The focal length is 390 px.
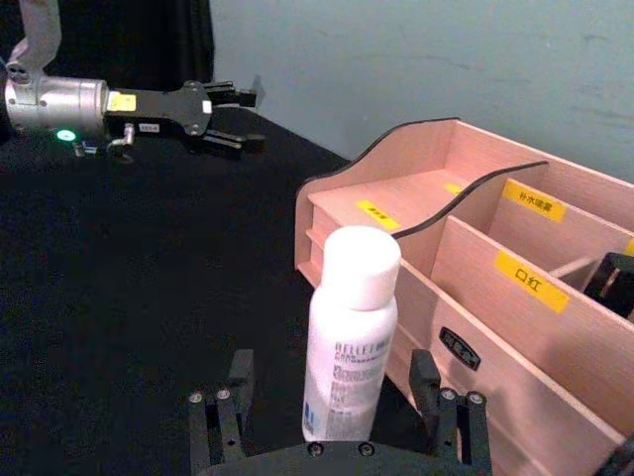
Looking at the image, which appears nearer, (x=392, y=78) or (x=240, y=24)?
(x=392, y=78)

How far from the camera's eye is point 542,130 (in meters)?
0.406

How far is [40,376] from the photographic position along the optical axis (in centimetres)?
27.5

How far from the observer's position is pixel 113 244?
16.29 inches

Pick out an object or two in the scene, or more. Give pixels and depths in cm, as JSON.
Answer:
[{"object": "dark oval badge", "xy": [461, 347], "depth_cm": 22.7}, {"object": "bottle", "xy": [357, 362], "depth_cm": 18.8}]

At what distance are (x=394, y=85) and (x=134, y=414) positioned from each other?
19.47 inches

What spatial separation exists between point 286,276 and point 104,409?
0.188m

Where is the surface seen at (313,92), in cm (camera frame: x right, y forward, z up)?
(-0.2, 69.0, 25.8)

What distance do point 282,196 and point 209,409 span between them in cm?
41.7

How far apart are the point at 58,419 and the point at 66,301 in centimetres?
11.9

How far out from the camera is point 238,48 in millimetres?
851

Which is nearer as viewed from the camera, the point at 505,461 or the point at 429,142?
the point at 505,461

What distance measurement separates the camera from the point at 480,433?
12.3 centimetres

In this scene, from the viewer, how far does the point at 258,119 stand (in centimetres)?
83.1

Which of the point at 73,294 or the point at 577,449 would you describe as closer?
the point at 577,449

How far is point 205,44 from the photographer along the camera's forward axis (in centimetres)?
92.2

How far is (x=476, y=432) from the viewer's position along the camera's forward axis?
4.84 inches

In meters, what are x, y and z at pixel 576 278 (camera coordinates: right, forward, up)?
(0.174, 0.258, -0.027)
